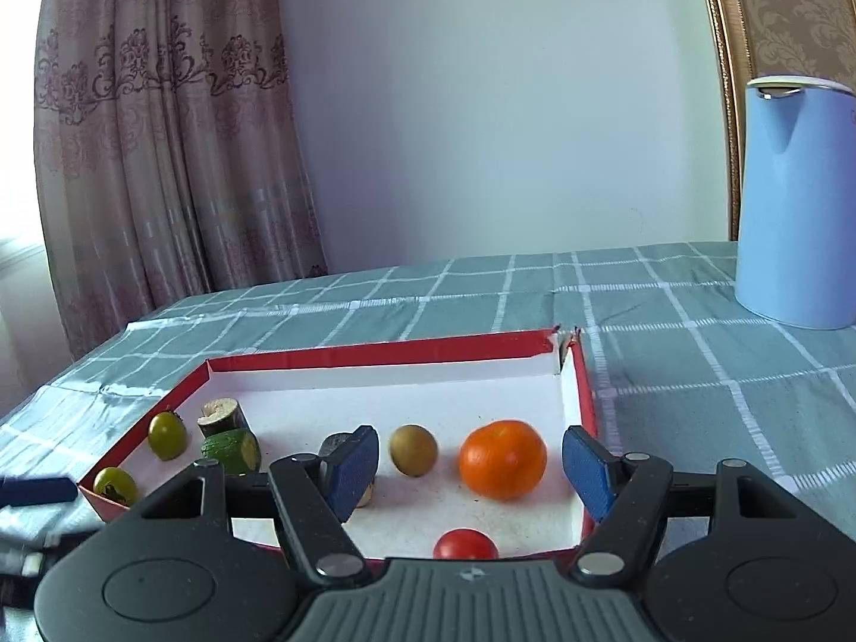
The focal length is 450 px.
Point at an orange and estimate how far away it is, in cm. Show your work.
Location: (504, 456)
Edge pixels: (458, 460), (546, 460)
Size in the image = 546 − 458 = 88 px
Actual size ≈ 4.4 cm
Depth = focal length × actual size / size in the image = 450 × 4.4 / 88 = 22.5 cm
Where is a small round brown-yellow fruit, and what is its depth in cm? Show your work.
Location: (414, 451)
Edge pixels: (389, 451), (437, 451)
Size in the image = 437 − 389 = 48 px
Actual size ≈ 2.7 cm
Depth = focal length × actual size / size in the image = 450 × 2.7 / 48 = 25.3 cm
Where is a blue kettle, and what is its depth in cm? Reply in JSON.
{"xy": [804, 206], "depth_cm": 30.3}
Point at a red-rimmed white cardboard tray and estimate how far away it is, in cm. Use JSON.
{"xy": [451, 387], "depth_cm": 32.8}
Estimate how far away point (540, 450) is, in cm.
21.5
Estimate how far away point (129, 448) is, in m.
0.255
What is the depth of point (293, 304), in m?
0.603
